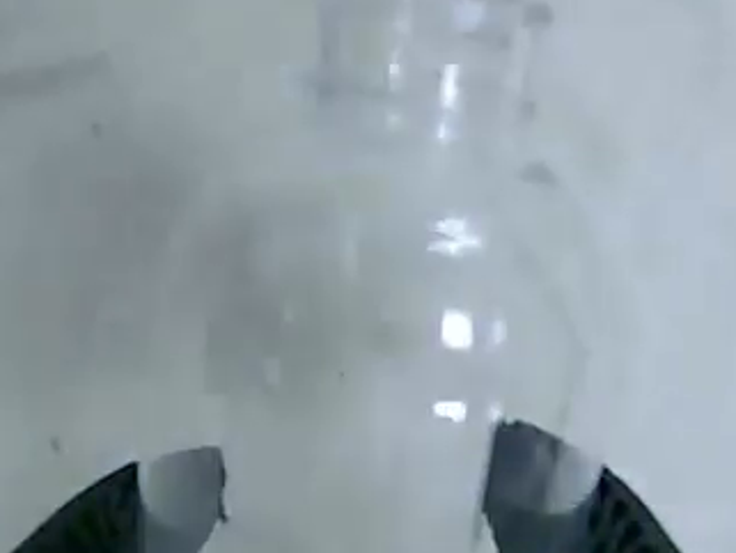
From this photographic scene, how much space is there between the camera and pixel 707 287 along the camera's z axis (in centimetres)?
14.8

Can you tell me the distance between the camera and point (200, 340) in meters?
0.146

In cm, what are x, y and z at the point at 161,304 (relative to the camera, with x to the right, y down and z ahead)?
(-2.9, 0.4, 14.5)

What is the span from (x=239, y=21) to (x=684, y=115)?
0.200ft

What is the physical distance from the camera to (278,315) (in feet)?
0.478

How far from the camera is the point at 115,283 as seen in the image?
14.4cm

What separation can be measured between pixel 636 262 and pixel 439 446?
38mm

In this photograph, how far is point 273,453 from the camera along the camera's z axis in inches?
5.89

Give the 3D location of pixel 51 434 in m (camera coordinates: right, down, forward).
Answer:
(-0.046, 0.023, 0.148)

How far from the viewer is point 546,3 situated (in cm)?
13.9

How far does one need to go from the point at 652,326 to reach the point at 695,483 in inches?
1.00

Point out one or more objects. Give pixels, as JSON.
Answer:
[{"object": "clear uncapped bottle", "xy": [411, 244]}]

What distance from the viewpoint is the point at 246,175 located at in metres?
0.141

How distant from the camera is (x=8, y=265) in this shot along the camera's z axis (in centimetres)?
14.3

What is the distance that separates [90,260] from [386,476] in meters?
0.052
